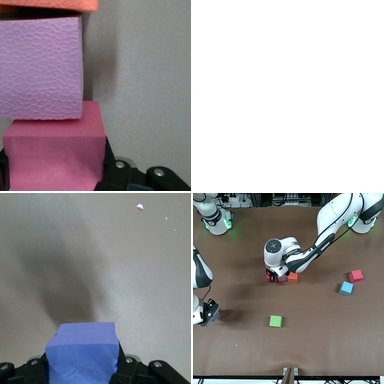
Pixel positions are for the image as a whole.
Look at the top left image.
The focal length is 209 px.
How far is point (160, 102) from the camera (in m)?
0.188
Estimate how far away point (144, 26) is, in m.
0.170
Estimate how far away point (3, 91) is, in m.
0.124
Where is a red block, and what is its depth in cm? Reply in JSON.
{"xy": [55, 154], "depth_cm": 12.2}
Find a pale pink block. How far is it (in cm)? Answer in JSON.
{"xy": [28, 68], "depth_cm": 11.9}
